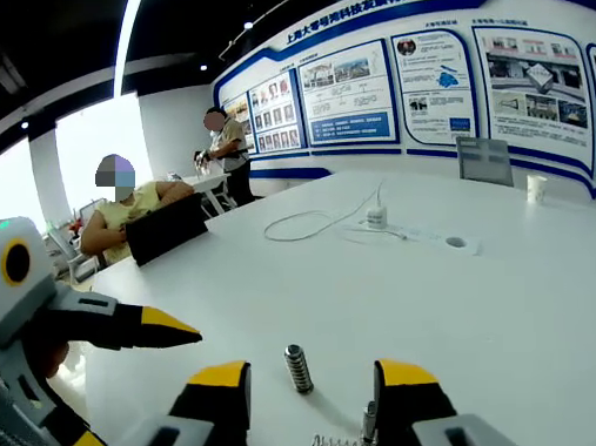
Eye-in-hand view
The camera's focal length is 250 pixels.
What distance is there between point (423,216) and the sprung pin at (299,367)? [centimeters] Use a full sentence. Between point (423,216) and the sprung pin at (299,367), the distance is 47.4 cm.
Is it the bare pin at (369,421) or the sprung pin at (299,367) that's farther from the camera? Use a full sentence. Between the bare pin at (369,421) and the sprung pin at (299,367), the more distant from the lens is the sprung pin.
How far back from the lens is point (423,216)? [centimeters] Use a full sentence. Point (423,216) sits 52.0 cm from the camera.
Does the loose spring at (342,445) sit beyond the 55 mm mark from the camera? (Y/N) Y.
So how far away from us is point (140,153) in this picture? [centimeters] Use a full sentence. Point (140,153) sits 367.0 cm from the camera.
